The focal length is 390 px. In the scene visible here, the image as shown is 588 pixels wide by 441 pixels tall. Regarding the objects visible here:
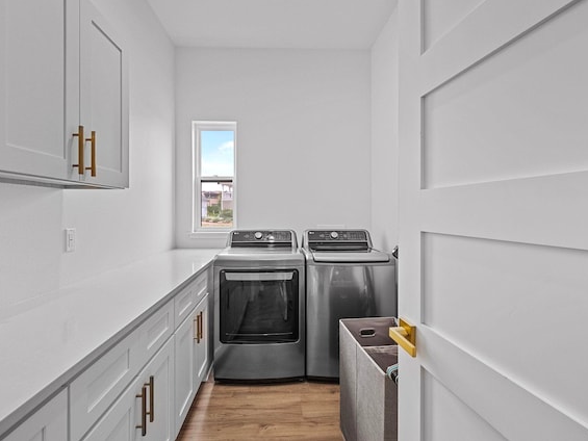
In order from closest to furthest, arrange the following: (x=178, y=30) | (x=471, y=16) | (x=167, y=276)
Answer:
1. (x=471, y=16)
2. (x=167, y=276)
3. (x=178, y=30)

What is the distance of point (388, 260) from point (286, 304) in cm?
77

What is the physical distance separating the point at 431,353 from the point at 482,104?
1.68 ft

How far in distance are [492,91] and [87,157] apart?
133 centimetres

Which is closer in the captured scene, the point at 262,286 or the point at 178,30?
the point at 262,286

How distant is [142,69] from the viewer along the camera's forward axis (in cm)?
271

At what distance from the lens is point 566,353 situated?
19.5 inches

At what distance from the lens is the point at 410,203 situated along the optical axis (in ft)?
3.14

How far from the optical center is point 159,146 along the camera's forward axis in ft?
10.2

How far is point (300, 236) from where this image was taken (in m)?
3.62

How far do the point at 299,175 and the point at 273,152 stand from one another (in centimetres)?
32

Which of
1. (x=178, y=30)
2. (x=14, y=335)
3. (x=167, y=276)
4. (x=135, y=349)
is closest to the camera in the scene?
(x=14, y=335)

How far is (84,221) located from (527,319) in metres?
1.97

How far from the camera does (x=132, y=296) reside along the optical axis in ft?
5.28

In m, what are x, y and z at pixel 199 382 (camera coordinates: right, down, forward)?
(-0.58, 0.98, 2.40)

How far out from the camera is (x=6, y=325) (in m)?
1.21

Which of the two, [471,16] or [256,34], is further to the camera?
[256,34]

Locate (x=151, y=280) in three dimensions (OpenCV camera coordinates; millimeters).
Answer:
(-713, 299, 1971)

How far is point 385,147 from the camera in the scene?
3.22 m

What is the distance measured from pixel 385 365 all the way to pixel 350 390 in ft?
1.12

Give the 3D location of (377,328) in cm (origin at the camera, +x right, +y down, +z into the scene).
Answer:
(46, 60, 219)

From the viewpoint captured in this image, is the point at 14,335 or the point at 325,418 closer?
the point at 14,335

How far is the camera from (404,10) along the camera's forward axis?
1000 mm
